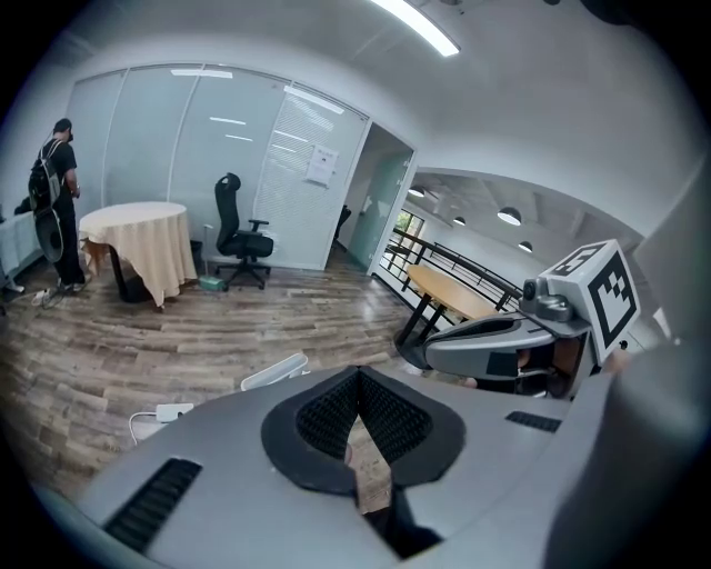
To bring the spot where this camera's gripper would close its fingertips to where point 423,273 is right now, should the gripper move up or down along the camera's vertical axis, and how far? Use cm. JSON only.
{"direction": "up", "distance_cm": 14.9}

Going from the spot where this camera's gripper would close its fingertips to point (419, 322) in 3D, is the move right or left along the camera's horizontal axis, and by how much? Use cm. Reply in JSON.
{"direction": "right", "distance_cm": 85.0}

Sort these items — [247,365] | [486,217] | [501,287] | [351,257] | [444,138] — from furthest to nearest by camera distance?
[486,217]
[351,257]
[444,138]
[501,287]
[247,365]

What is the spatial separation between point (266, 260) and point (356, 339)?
1631 millimetres

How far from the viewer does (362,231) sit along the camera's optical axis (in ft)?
10.721

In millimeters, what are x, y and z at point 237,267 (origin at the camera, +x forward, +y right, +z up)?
(1700, -1372, 198)

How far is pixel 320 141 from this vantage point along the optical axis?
1691 millimetres

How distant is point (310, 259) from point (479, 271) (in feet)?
7.544

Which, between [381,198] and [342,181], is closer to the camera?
[342,181]

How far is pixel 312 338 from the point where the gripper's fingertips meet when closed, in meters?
1.371

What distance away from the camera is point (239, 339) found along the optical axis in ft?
3.537

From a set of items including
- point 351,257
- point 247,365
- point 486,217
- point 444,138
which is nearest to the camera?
point 247,365

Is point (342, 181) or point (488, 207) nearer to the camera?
point (342, 181)

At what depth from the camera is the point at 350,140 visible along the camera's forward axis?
1.828 m

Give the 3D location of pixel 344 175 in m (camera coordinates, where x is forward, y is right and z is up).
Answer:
(2.058, -0.150, 1.501)

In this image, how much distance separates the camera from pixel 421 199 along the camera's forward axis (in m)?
5.353

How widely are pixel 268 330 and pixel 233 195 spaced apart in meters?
1.424

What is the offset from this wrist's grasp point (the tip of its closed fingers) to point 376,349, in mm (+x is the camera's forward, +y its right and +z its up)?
(1373, 178, -549)

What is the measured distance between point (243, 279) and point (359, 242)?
2257mm

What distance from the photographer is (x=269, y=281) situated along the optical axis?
188.1 cm

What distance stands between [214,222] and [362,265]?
2456 millimetres

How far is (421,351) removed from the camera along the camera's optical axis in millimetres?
1626

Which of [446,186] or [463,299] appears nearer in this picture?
[463,299]

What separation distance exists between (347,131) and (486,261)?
23.032 feet

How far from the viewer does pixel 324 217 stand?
7.386ft

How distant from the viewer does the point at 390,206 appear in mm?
2666

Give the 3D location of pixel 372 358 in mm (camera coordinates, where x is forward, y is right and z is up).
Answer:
(1374, 145, -640)
